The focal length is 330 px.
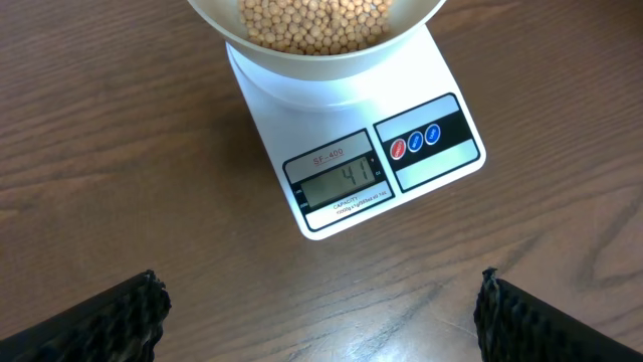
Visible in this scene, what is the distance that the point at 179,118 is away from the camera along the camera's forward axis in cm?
26.3

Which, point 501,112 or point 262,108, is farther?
point 501,112

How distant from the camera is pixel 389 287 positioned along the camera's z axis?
24.8cm

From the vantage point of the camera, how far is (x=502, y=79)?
0.274m

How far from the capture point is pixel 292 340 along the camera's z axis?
0.241 meters

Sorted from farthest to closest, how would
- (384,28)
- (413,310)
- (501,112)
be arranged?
(501,112)
(413,310)
(384,28)

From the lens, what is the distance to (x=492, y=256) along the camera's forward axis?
0.252 metres

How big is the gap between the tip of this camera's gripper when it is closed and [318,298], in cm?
16.0

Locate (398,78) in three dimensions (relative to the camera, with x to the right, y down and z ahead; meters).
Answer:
(0.056, -0.078, 0.248)

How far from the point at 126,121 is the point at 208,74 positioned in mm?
76

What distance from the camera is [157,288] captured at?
0.094 metres

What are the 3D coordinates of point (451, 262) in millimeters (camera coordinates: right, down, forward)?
(98, 63, 251)

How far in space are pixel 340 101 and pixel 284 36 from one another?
0.058 metres

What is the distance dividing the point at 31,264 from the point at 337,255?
0.759ft

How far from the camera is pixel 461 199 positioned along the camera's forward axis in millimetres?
258

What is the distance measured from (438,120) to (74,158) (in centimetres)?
28.6

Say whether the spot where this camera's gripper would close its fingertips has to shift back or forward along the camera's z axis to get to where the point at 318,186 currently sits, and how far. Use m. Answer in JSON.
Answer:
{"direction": "forward", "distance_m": 0.144}

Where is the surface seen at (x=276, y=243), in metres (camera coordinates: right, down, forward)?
(-0.037, 0.048, 0.251)

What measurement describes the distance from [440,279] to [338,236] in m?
0.085

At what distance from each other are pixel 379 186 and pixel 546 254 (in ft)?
0.469

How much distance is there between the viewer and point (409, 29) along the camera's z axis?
0.170m

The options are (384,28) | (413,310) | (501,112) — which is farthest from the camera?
(501,112)

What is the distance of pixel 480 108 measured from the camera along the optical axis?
270 millimetres

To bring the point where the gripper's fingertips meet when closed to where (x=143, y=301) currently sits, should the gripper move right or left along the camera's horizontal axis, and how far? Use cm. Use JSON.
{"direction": "left", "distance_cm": 4.7}

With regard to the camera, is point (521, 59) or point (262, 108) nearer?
point (262, 108)

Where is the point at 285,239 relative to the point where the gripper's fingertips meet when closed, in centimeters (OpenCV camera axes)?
(-2.9, 1.1, 15.6)

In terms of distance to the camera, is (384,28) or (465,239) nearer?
(384,28)
